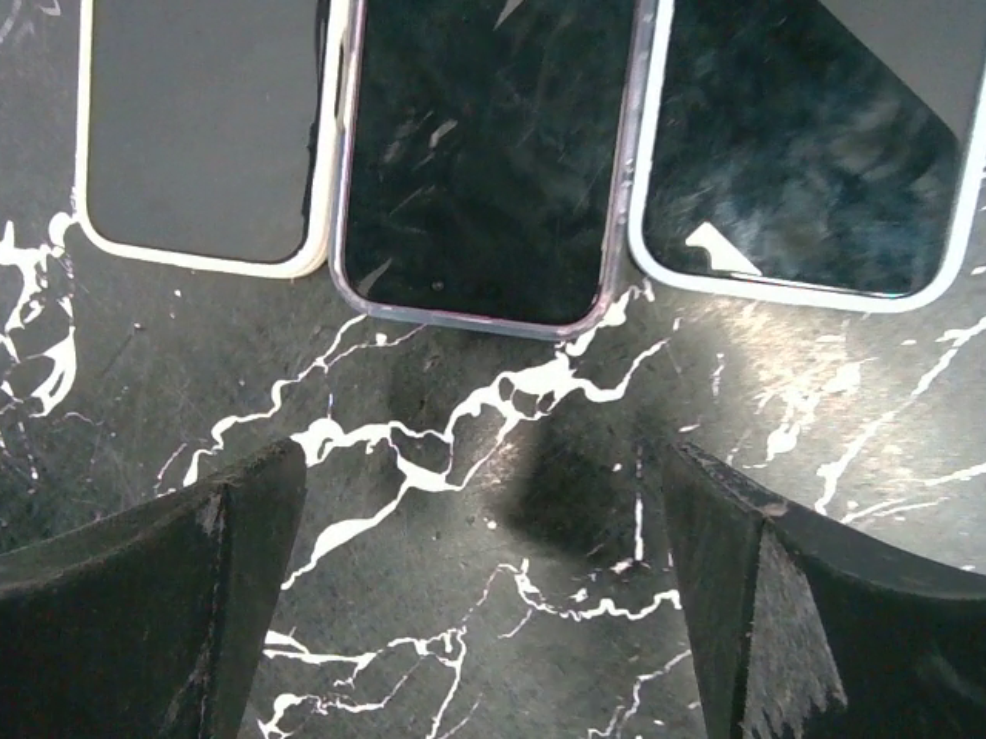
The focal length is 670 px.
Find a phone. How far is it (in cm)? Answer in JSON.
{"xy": [823, 99], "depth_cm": 15.2}
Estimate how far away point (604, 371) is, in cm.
18.0
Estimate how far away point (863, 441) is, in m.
0.171
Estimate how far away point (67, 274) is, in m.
0.205
